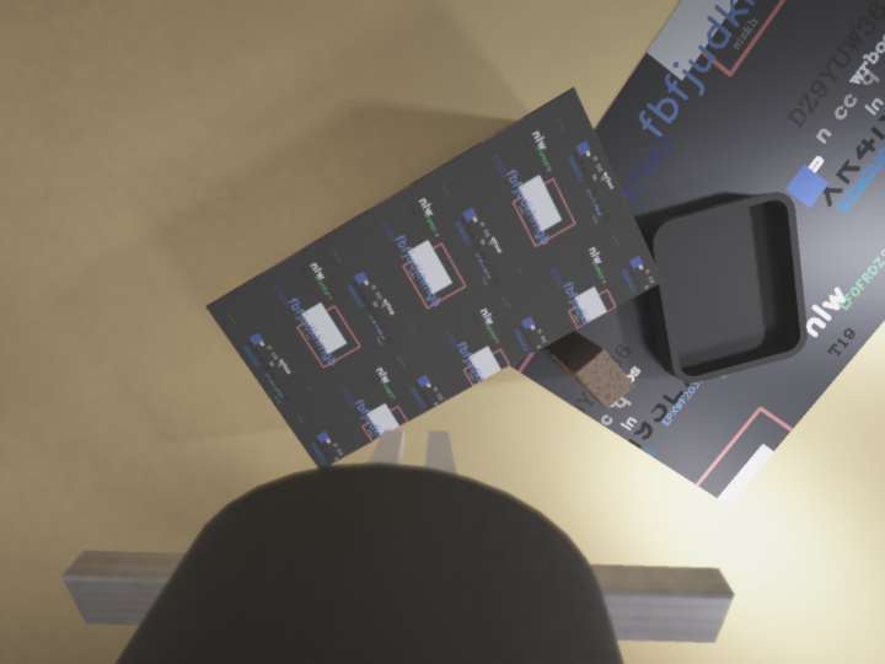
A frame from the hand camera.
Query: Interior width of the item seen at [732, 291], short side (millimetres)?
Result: 91 mm
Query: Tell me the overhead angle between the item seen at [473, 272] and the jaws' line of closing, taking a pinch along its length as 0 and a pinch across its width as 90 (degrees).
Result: 30°
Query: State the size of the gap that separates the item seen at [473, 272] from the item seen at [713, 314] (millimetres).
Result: 24 mm
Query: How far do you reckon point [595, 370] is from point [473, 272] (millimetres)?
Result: 98 mm
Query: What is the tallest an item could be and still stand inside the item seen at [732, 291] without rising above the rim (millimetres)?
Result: 14 mm
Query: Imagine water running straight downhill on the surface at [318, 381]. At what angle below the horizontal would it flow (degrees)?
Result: 0°
